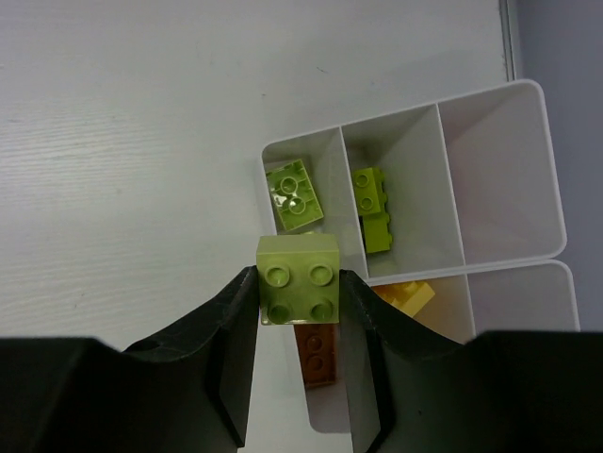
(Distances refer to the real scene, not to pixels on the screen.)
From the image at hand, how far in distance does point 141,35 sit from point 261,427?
1.055ft

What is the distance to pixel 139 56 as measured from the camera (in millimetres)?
280

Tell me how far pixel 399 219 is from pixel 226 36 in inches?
7.75

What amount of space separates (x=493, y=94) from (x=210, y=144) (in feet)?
0.646

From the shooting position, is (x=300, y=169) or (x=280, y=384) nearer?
(x=300, y=169)

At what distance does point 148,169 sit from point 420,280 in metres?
0.211

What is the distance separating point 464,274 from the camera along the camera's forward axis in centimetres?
20.6

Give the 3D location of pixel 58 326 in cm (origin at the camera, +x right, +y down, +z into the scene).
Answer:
(-17.6, 7.4, 27.0)

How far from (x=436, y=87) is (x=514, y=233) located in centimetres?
16.4

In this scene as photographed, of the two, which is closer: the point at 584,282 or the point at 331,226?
the point at 331,226

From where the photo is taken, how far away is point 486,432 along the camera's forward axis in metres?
0.035

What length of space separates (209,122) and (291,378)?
0.707 ft

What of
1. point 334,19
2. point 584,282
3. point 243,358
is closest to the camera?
point 243,358

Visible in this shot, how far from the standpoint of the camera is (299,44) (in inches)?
11.94

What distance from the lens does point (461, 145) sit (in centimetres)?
26.0

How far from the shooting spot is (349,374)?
11.0cm

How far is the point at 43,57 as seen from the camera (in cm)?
26.8

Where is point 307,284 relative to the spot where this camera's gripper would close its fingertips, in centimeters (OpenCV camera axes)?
(0.3, 0.1, -1.0)

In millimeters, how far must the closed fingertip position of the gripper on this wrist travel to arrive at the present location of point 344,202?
95

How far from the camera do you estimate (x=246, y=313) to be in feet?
0.373

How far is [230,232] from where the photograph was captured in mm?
293

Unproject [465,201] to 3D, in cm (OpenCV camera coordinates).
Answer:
(12.0, -1.7, 26.6)

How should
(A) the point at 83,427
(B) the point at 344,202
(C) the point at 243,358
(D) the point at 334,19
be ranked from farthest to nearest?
(D) the point at 334,19 → (B) the point at 344,202 → (C) the point at 243,358 → (A) the point at 83,427

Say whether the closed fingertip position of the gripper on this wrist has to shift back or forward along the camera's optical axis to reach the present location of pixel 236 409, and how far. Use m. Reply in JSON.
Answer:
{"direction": "back", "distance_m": 0.051}

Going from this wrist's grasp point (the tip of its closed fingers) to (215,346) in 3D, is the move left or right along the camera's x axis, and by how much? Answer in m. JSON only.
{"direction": "left", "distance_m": 0.018}

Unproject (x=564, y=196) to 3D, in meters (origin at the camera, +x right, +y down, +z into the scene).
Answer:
(0.256, -0.027, 0.352)

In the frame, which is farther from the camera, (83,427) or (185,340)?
(185,340)
